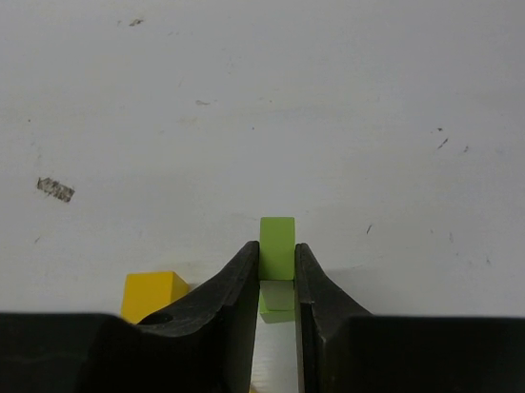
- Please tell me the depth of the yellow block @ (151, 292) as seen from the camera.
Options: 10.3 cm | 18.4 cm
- 18.4 cm
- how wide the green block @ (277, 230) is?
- 1.2 cm
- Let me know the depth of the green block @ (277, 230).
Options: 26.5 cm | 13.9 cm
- 13.9 cm
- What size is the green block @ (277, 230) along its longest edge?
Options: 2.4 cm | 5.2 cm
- 2.4 cm
